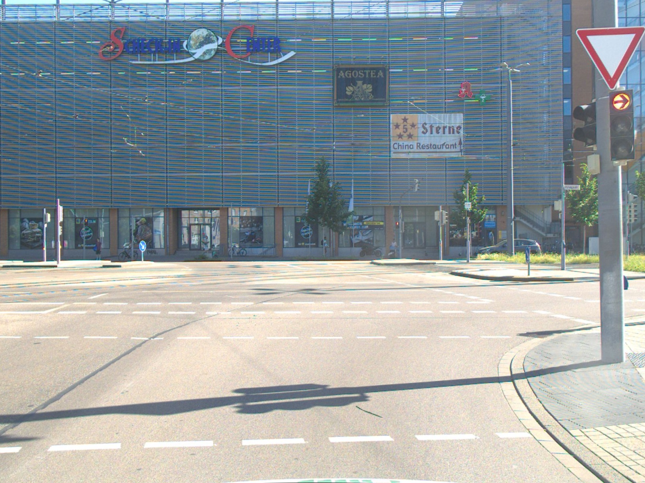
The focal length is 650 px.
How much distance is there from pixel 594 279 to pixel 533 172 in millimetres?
44319

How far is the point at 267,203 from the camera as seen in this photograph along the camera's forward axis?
2464 inches

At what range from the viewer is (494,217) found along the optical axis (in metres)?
63.1

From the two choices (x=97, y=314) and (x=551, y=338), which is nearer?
(x=551, y=338)

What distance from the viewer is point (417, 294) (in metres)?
17.1

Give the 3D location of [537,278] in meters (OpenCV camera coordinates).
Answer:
(7.40, 1.21, 22.44)

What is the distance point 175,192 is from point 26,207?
14.6 m

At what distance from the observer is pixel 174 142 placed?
62473 mm

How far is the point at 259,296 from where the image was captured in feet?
53.3

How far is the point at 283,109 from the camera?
205ft

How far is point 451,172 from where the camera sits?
62.5 m

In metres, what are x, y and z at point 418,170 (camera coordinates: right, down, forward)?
(9.24, -6.54, 62.65)

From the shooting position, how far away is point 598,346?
8.98 m

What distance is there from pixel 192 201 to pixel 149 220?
15.6 feet

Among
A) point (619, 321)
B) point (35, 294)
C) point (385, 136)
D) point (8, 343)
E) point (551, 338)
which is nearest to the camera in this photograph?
point (8, 343)

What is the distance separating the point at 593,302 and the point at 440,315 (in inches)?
189

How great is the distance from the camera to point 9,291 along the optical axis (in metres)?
17.6

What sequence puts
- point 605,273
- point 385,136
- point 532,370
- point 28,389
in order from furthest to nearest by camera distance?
point 385,136 → point 605,273 → point 532,370 → point 28,389

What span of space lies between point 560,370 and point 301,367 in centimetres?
306

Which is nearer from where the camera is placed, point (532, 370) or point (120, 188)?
point (532, 370)

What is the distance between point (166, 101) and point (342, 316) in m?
60.1

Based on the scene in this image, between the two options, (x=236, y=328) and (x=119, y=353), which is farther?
(x=236, y=328)

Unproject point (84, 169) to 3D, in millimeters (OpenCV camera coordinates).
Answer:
(-22954, -6624, 62523)
